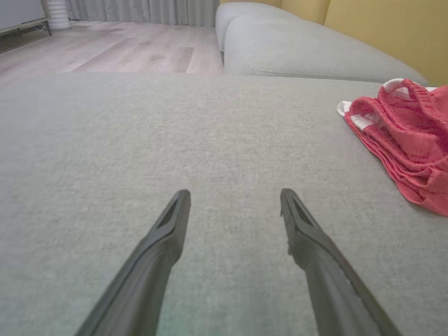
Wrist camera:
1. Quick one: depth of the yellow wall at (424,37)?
About 688 mm
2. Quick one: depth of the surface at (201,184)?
About 173 mm
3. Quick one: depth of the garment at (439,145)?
About 163 mm
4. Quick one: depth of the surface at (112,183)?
About 172 mm
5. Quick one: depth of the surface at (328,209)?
About 158 mm
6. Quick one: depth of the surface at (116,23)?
About 3023 mm
